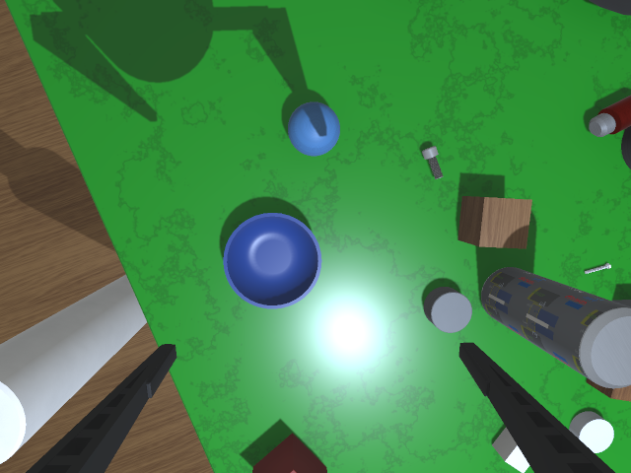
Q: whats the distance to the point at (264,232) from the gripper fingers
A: about 8.4 inches
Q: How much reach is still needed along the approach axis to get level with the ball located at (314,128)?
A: about 7.3 inches
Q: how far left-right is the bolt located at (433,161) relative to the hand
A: right 4.0 inches
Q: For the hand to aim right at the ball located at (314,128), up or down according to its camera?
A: up
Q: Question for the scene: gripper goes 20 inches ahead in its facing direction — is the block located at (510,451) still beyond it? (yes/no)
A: no
